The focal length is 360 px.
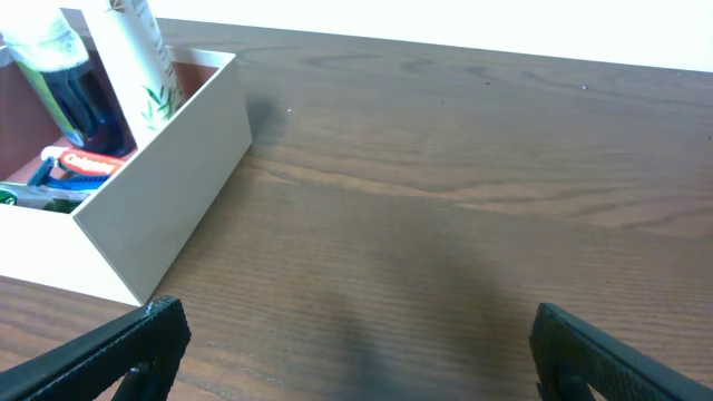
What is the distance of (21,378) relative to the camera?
0.183 feet

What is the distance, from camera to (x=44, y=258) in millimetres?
214

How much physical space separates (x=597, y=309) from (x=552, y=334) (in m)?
0.211

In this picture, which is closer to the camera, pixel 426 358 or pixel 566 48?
pixel 426 358

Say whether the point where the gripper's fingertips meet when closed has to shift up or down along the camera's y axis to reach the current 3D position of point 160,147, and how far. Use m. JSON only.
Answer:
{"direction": "up", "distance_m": 0.067}

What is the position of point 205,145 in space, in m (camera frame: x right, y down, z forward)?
(-0.114, -0.042, 0.280)

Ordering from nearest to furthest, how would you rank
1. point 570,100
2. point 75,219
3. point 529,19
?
point 75,219 < point 570,100 < point 529,19

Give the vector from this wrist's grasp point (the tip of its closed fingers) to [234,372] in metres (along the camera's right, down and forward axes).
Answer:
(-0.070, 0.068, 0.119)

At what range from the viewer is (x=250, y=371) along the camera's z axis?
214 mm

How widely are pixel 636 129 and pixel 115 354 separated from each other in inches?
20.22

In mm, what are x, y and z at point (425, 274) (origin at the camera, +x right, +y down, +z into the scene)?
(53, 56, 266)

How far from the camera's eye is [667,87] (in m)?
0.485

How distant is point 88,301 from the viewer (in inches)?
9.45

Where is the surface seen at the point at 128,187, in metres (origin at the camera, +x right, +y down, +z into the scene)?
(-0.128, -0.006, 0.205)

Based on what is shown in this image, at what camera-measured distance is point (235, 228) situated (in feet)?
0.950

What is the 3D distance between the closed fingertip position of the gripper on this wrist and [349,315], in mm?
153

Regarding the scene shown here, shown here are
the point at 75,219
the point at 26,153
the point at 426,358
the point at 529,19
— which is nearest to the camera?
the point at 75,219

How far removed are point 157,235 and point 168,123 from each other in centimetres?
7.5

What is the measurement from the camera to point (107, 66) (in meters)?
0.243

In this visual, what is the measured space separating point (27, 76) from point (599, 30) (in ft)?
2.192

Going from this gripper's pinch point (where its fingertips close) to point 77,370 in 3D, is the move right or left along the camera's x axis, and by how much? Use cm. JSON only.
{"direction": "left", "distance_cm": 4.7}

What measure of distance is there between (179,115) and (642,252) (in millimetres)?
364

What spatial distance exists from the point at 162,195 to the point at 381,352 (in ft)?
0.571

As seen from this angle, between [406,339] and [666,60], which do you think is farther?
[666,60]

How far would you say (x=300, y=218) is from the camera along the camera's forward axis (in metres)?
0.300

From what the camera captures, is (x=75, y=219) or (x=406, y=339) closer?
(x=75, y=219)

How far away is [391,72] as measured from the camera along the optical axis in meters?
0.485
